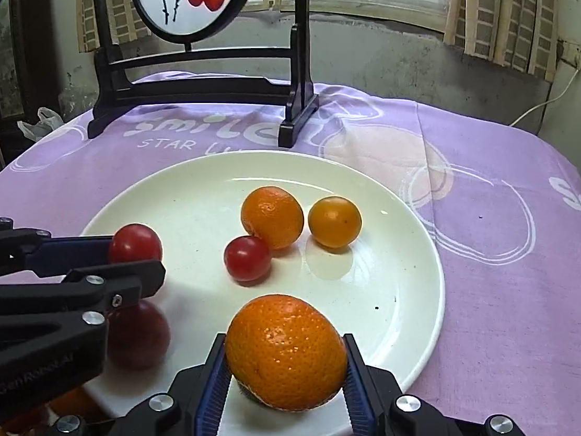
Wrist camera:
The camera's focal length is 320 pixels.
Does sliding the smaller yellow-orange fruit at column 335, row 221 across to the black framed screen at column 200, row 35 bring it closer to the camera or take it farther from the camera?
farther
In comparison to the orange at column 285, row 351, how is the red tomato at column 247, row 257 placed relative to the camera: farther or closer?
farther
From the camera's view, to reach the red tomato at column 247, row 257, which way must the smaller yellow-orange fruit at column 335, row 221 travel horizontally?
left
